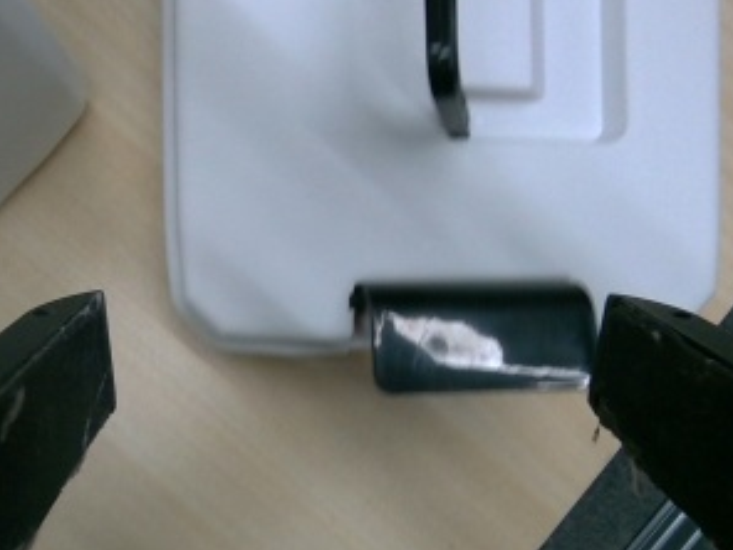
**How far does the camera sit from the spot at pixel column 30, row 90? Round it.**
~13 cm

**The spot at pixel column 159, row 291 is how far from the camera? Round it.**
~18 cm

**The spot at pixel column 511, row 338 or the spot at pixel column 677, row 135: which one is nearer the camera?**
The spot at pixel column 511, row 338

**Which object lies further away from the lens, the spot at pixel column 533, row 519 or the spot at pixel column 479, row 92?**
The spot at pixel column 533, row 519

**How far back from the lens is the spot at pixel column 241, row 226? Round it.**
~15 cm

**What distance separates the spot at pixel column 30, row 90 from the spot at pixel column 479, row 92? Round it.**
~13 cm

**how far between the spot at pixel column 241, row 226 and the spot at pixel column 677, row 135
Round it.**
~14 cm

